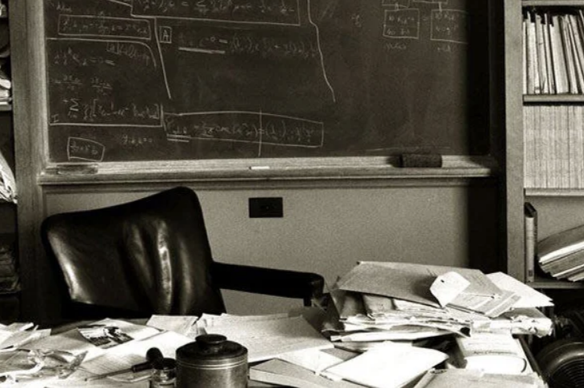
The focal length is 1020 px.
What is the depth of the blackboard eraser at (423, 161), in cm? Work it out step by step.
Edge pixels: (399, 160), (442, 161)
Real span ~ 16.3 cm
Apparent span = sqrt((442 - 399)**2 + (161 - 160)**2) = 43 px
Distance = focal length * real span / apparent span = 1020 * 16.3 / 43 = 386.7 cm
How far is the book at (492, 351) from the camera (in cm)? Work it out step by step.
Edge pixels: (454, 353), (526, 356)
Real span ~ 15.6 cm
Apparent span = sqrt((526 - 454)**2 + (356 - 353)**2) = 72 px
Distance = focal length * real span / apparent span = 1020 * 15.6 / 72 = 221.0 cm
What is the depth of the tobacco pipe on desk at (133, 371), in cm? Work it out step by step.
Edge pixels: (92, 379), (158, 348)
Real span ~ 15.8 cm
Apparent span = sqrt((158 - 92)**2 + (379 - 348)**2) = 73 px
Distance = focal length * real span / apparent span = 1020 * 15.8 / 73 = 220.8 cm
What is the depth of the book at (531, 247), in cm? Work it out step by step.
Edge pixels: (530, 202), (530, 282)
Real span ~ 29.0 cm
Apparent span = 282 - 202 = 80 px
Distance = focal length * real span / apparent span = 1020 * 29.0 / 80 = 369.8 cm
